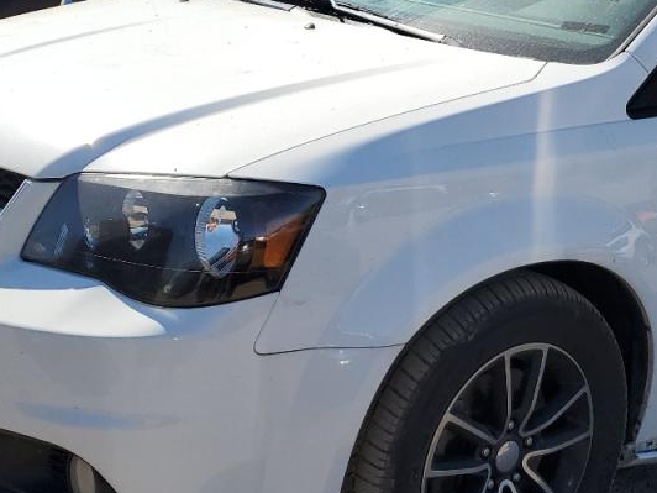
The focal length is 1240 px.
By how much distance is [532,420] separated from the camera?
289 centimetres

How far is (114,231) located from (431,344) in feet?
2.21

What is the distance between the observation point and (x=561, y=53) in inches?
115

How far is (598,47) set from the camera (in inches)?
115

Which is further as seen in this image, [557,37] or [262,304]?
[557,37]

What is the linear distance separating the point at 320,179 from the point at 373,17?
1.00 meters

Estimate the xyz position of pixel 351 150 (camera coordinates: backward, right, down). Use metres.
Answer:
(-2.47, 0.05, -0.19)

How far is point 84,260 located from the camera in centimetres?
245

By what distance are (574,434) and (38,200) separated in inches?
52.9

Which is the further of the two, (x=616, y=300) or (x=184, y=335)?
(x=616, y=300)

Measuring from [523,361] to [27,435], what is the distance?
1.07m

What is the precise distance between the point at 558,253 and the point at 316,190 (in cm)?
63

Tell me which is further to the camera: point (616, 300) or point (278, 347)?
point (616, 300)

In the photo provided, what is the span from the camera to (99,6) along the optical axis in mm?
3793

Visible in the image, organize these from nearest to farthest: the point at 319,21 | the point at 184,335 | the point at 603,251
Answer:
1. the point at 184,335
2. the point at 603,251
3. the point at 319,21

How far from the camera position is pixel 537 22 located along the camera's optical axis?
3.06 meters

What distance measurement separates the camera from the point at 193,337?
2340 mm

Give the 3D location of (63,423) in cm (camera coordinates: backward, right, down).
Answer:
(-241, -49, 33)

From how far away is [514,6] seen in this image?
3.16 meters

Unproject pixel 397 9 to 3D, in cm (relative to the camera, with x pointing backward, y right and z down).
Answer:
(-333, 19, -64)

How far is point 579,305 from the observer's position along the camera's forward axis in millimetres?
2822

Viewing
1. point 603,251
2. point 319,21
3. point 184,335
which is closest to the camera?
point 184,335

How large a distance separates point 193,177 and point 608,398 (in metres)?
1.20
